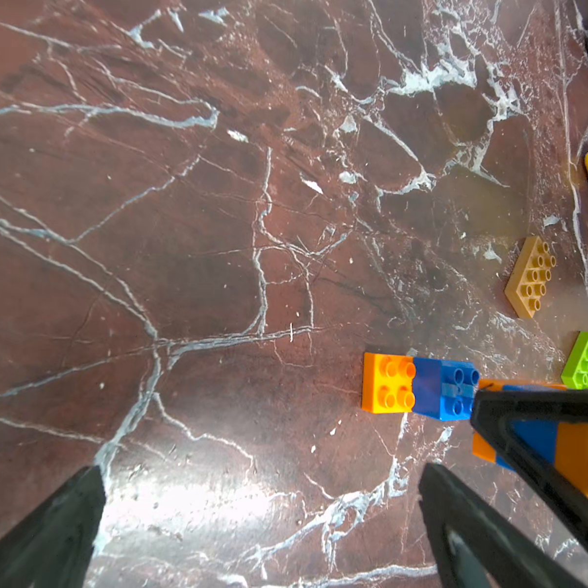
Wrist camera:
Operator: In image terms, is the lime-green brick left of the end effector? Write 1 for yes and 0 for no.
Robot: 0
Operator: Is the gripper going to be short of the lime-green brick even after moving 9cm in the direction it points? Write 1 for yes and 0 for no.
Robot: 1
